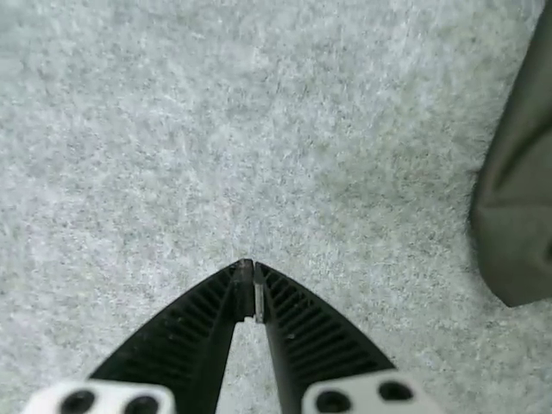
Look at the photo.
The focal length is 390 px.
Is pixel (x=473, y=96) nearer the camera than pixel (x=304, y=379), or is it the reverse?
pixel (x=304, y=379)
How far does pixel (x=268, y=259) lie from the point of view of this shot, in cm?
17.9
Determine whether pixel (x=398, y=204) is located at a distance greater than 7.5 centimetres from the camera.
yes
